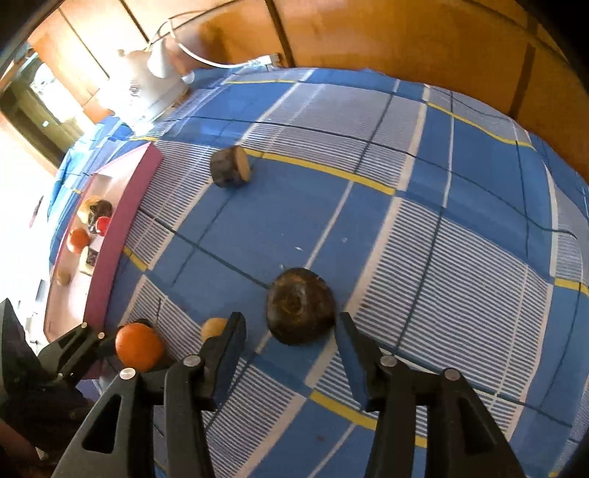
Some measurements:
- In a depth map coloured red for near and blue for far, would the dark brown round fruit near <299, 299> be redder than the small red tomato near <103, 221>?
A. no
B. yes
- B
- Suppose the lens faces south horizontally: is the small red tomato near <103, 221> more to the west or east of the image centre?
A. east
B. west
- A
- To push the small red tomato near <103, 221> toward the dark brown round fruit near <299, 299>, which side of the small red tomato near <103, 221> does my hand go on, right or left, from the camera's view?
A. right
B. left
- B
